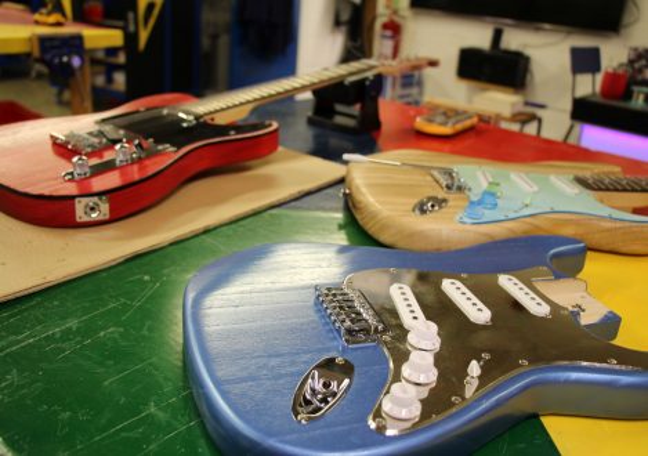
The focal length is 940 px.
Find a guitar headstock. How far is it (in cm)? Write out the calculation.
Location: (406, 65)
Endpoints: (379, 69), (438, 61)
Size in the image = √((438 - 379)² + (69 - 61)²) = 60 px
True size ≈ 12.5 cm
Depth = focal length × true size / size in the image = 940 × 12.5 / 60 = 195.8 cm
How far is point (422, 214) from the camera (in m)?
1.31
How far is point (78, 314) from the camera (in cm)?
110.8
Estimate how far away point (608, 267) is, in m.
1.30
